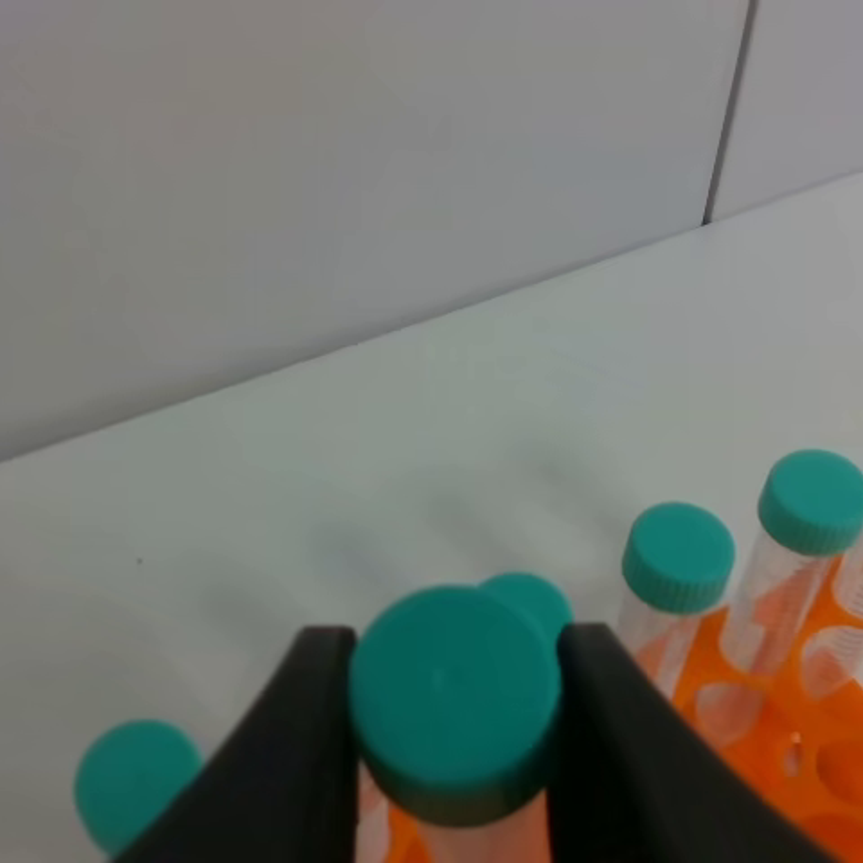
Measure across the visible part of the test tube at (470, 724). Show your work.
Real size ≈ 1.8 cm
Opposite edges: (353, 724), (554, 724)
Size in the image = 554 - 353 = 201 px
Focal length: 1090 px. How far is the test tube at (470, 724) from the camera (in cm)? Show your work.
Depth = focal length · real size / size in the image = 1090 · 1.8 / 201 = 9.8 cm
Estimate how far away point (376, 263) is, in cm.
35.5
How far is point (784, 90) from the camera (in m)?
0.40
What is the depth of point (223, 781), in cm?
8.4
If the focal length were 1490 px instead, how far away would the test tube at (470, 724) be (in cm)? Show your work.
Depth = focal length · real size / size in the image = 1490 · 1.8 / 201 = 13.3 cm
